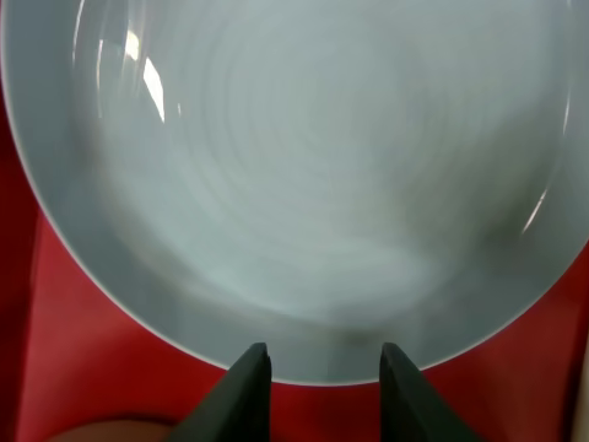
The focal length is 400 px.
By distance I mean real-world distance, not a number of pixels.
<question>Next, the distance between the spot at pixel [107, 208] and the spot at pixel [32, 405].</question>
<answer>8.7cm.</answer>
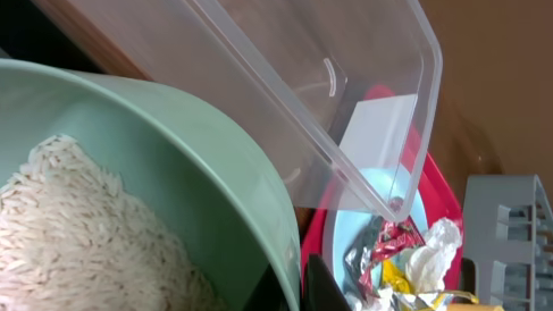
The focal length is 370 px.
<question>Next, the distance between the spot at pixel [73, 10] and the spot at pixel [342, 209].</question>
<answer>20.7cm.</answer>
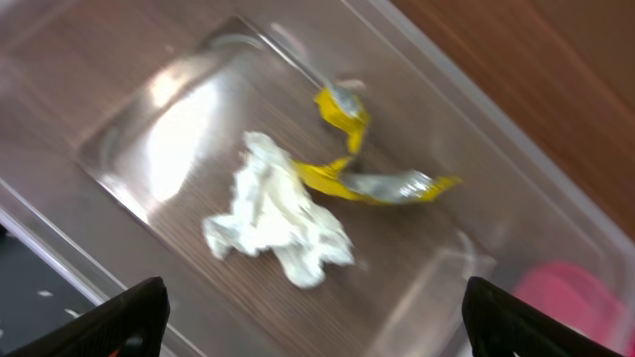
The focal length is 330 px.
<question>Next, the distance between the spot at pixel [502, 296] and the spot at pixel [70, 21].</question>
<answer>29.9cm.</answer>
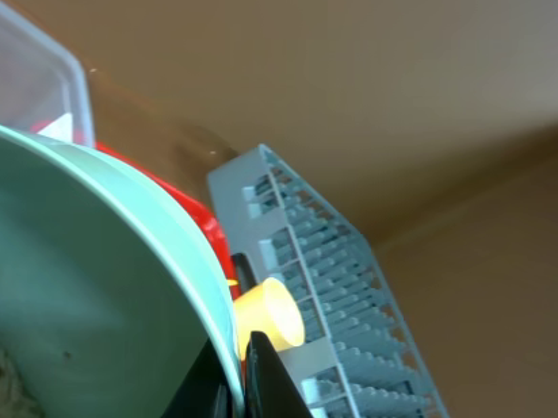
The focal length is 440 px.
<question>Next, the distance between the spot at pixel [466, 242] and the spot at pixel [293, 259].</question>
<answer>71.3cm.</answer>
